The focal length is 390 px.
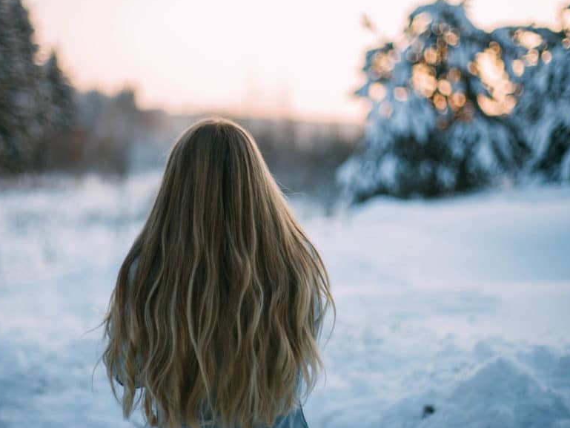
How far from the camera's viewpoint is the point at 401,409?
2.93 m

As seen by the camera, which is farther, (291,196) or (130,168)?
(130,168)

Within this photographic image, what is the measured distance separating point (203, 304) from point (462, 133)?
10.3 metres

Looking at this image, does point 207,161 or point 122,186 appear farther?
point 122,186

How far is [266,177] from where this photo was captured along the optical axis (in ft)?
5.24

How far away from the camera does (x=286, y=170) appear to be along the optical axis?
83.7ft

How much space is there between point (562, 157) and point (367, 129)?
4356mm

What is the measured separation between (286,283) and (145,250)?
1.85 ft

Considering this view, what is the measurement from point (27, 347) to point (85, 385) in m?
1.01

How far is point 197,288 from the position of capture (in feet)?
4.73

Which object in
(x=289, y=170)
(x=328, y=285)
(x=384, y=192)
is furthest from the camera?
(x=289, y=170)

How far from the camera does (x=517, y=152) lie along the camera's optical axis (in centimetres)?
1042

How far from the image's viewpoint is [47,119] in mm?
21755

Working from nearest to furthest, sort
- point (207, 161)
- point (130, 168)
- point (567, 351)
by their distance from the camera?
point (207, 161) → point (567, 351) → point (130, 168)

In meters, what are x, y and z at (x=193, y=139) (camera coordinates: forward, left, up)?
(1.50, 0.37, 0.29)

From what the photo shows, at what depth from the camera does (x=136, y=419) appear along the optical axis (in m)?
2.99

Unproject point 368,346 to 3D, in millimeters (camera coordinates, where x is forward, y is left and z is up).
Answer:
(3969, -812, -1317)

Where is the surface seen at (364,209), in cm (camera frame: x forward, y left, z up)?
(1067, -210, 13)

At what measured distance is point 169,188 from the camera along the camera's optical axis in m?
1.53

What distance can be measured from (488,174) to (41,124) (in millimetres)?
22849

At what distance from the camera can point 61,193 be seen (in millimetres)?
15706

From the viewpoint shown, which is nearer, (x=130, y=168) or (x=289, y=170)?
(x=289, y=170)

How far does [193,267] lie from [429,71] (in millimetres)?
10356
